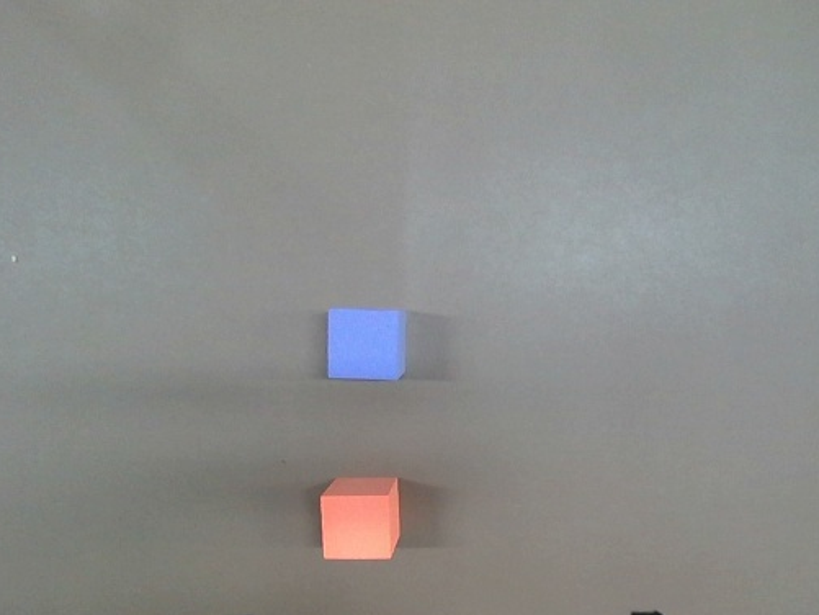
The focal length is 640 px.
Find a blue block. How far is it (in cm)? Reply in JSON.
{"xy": [368, 339], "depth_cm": 54.3}
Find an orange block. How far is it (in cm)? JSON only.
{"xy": [360, 506], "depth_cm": 56.9}
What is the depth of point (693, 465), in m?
0.622
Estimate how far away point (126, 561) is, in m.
0.644
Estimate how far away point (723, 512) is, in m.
0.629
